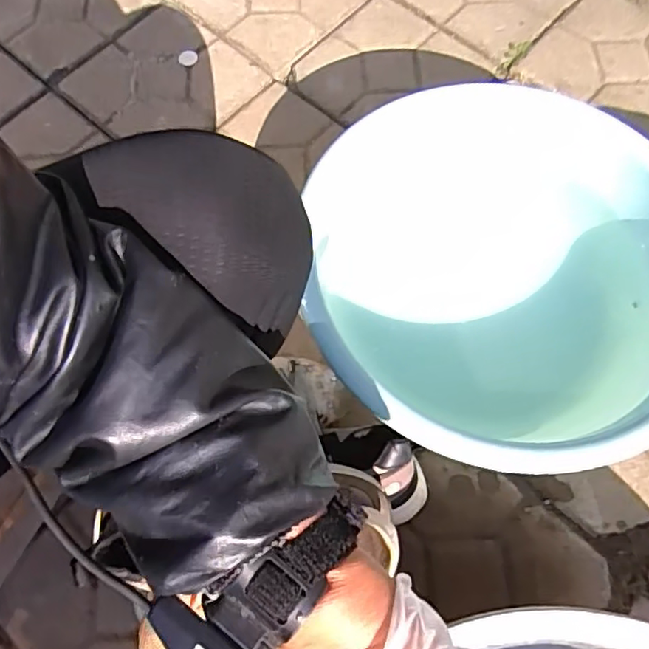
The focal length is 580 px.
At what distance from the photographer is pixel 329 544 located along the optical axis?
0.275m

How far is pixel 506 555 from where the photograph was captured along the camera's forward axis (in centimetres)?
66.8

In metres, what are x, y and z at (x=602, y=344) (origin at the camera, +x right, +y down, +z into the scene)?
(0.313, 0.021, 0.695)

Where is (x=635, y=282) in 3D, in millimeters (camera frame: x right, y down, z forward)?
(354, -50, 700)

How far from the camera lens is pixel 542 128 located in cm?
72.4

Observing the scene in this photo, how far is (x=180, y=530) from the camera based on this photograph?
256 mm

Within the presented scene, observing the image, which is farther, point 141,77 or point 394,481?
point 141,77

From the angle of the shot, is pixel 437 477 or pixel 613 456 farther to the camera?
pixel 437 477

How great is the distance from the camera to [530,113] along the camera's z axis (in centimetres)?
71.9

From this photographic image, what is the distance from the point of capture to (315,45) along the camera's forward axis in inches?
36.89

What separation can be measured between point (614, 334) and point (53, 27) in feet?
3.235

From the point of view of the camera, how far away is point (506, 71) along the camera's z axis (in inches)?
37.01

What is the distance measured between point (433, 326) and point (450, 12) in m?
0.570

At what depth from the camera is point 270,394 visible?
11.07 inches

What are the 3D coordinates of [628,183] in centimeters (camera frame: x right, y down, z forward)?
(36.2, -17.1, 72.3)

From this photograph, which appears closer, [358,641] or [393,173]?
[358,641]

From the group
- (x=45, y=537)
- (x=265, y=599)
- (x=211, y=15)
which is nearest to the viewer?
(x=265, y=599)

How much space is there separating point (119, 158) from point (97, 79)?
0.722 meters

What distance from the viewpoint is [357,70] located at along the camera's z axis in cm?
92.6

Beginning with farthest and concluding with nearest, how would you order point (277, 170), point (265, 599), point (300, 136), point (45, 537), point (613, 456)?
point (300, 136) > point (45, 537) > point (613, 456) > point (277, 170) > point (265, 599)

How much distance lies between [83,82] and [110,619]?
0.780 m

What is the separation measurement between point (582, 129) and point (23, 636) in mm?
855

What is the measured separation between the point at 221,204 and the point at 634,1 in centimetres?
102.4
